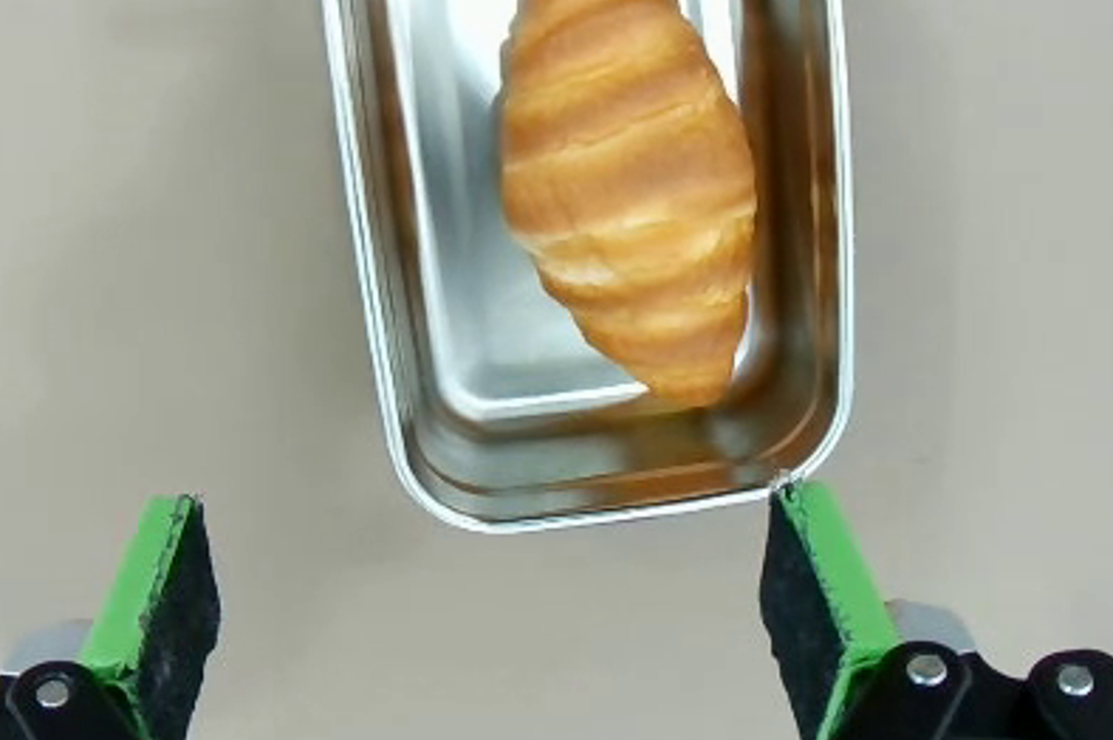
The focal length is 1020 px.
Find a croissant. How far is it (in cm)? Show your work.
Location: (628, 187)
Edge pixels: (504, 158), (750, 158)
Size in pixels = 750 − 504 = 246 px
Actual size ≈ 6.5 cm
Depth = focal length × actual size / size in pixels = 1020 × 6.5 / 246 = 27.0 cm
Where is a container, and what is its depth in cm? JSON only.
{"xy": [515, 427], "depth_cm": 32.2}
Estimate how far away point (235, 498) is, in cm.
33.3
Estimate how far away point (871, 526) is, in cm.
33.7
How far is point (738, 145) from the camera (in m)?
0.26
